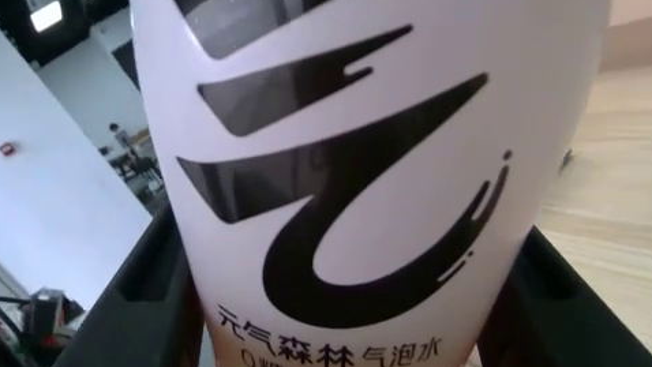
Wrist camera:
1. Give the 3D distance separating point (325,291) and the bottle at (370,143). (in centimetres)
2.4 cm
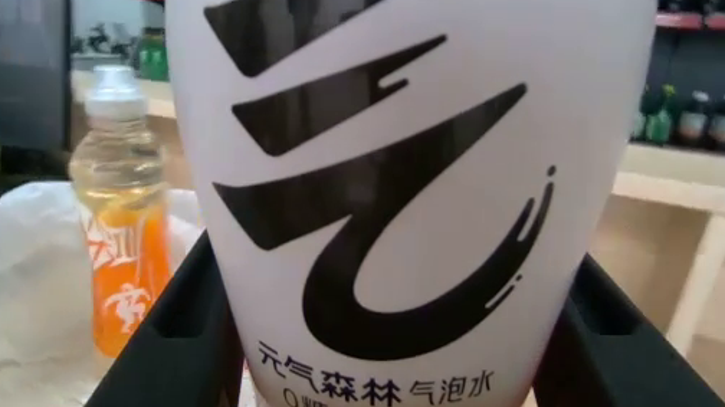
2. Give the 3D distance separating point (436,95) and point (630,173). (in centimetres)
39.4 cm
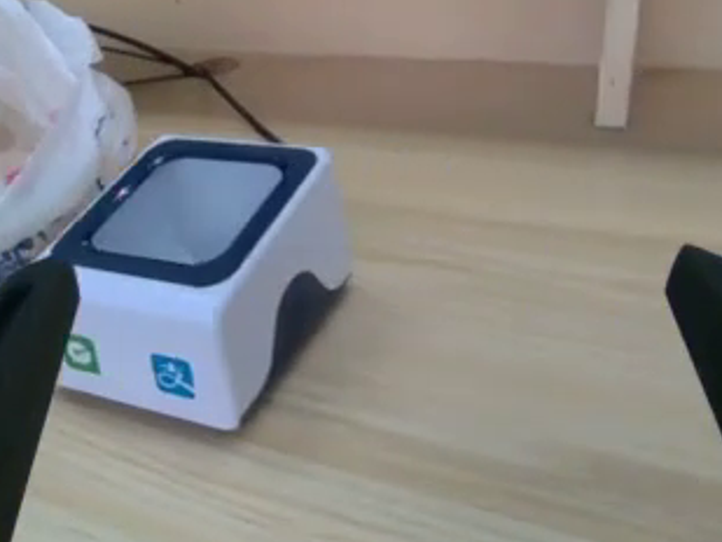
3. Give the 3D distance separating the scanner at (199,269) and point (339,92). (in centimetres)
33.1 cm
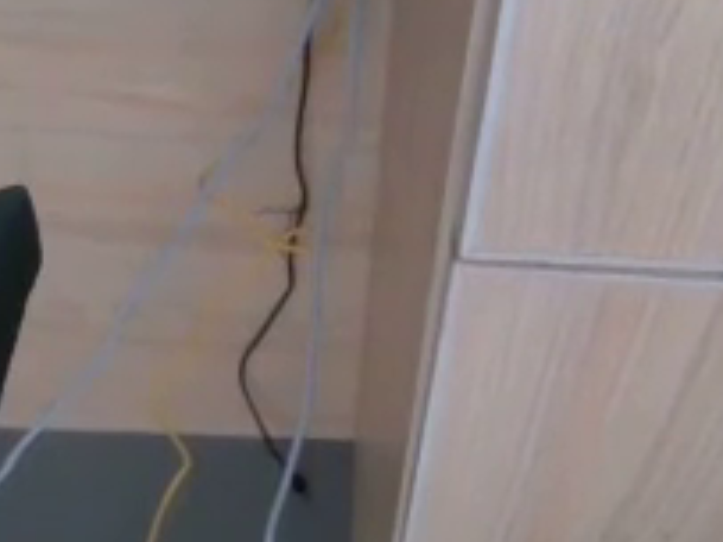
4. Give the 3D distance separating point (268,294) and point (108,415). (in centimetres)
27.5 cm
